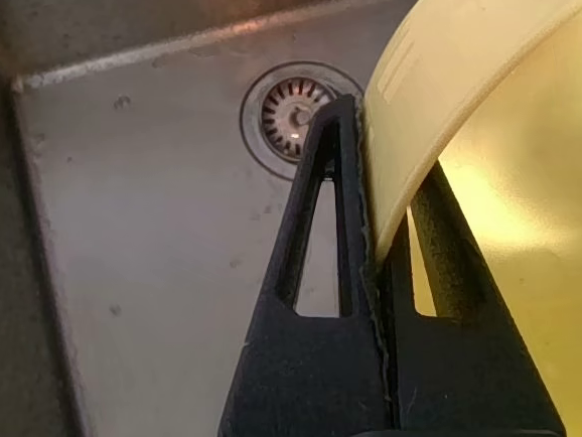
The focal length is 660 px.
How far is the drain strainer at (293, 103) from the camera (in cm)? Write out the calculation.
Actual span ≈ 10.5 cm
Edge pixels: (252, 154), (325, 65)
Apparent span = √((325 − 252)² + (154 − 65)²) = 115 px
Depth = focal length × actual span / apparent span = 660 × 10.5 / 115 = 60.3 cm
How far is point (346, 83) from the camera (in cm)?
58.4
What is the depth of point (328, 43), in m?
0.594
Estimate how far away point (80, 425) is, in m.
0.459
